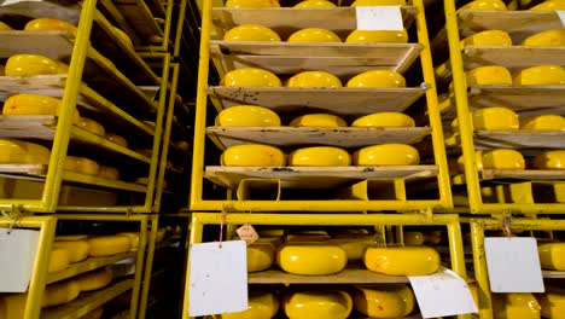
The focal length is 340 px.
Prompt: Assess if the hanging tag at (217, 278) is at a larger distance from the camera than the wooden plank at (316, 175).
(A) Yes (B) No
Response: B

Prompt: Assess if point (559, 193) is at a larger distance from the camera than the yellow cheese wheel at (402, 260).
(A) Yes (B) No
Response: A

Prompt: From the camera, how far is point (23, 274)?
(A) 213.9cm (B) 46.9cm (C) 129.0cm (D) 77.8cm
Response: C

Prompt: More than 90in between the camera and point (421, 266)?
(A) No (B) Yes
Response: A

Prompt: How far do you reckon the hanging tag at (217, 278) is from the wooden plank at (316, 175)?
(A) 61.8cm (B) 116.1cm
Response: A

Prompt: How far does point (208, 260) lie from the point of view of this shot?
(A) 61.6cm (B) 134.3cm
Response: B

